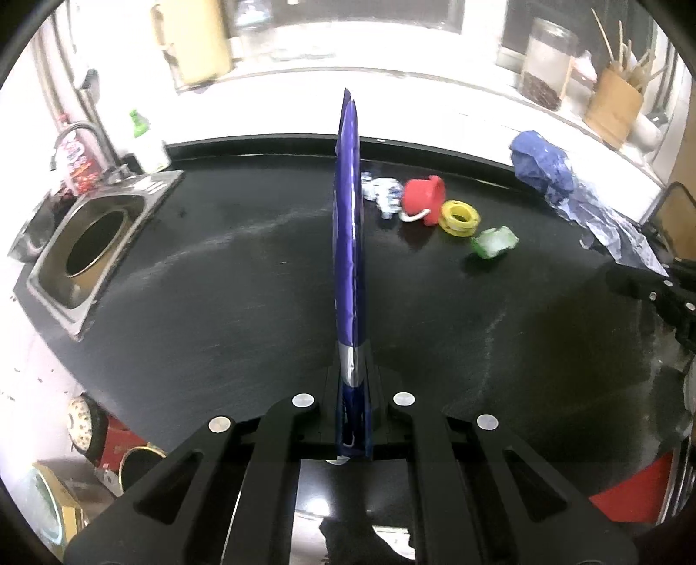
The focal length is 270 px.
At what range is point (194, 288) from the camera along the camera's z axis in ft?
0.995

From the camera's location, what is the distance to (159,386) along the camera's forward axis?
0.766 feet

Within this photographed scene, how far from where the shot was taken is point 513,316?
27.7 cm

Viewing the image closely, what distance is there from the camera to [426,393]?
0.775 feet

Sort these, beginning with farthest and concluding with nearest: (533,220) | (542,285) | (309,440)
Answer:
(533,220) → (542,285) → (309,440)

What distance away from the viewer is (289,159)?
17.80 inches

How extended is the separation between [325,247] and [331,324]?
10.5 cm

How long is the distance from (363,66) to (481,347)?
424 mm

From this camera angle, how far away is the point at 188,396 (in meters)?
0.231

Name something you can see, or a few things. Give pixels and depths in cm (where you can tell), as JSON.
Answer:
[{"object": "purple foil pouch", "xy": [349, 225], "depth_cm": 7.9}, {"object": "yellow ring", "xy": [459, 218]}, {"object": "red cap", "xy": [425, 198], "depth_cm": 31.2}, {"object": "steel sink", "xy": [93, 243]}, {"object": "black countertop", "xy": [243, 277], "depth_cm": 31.1}, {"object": "blue-and-white scrap", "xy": [381, 193], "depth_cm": 35.0}]

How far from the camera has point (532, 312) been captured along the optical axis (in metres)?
0.280

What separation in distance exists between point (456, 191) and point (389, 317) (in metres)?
0.257

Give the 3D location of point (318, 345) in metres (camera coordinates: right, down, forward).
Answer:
(-0.031, 0.064, 0.266)

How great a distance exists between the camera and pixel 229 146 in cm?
45.7

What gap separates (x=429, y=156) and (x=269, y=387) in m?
0.421

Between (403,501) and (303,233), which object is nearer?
(403,501)

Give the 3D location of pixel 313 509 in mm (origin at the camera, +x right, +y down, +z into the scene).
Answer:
(-32, 208, 176)

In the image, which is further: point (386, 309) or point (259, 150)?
point (259, 150)
